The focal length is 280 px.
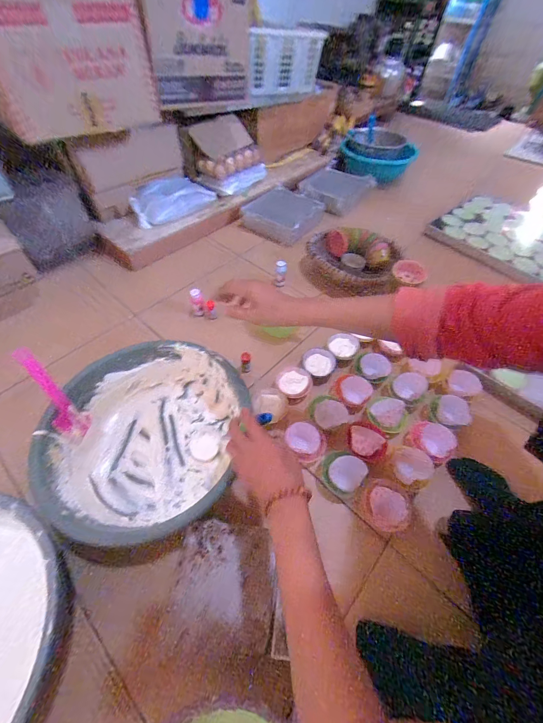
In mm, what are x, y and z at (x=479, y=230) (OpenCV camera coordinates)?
(763, -481, 1046)

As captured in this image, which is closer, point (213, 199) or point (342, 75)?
point (213, 199)

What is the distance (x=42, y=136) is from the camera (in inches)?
28.61

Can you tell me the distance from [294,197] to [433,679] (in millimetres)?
1272

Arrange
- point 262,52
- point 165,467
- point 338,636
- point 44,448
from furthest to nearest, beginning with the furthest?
1. point 262,52
2. point 165,467
3. point 44,448
4. point 338,636

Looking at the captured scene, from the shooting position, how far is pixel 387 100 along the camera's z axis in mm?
1672

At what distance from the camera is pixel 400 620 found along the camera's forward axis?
1.392 feet

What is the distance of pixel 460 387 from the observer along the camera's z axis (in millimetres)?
652

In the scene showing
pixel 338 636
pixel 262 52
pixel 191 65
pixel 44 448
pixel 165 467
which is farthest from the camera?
pixel 262 52

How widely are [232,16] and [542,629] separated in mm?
1542

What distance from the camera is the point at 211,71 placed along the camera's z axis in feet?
2.870

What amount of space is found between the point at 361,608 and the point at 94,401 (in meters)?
0.590

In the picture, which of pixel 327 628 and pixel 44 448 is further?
pixel 44 448

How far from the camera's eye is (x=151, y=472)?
1.822 feet

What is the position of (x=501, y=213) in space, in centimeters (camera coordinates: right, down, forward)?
(91.4, -58.9, 113.0)

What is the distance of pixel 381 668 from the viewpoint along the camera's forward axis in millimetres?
384

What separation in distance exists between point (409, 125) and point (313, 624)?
2.107 m

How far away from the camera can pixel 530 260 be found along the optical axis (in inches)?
37.20

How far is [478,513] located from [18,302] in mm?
1259

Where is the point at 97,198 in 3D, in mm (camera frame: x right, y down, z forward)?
(-543, -510, 889)

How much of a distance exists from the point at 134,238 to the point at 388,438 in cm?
96.9

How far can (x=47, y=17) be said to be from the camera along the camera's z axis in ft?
1.853
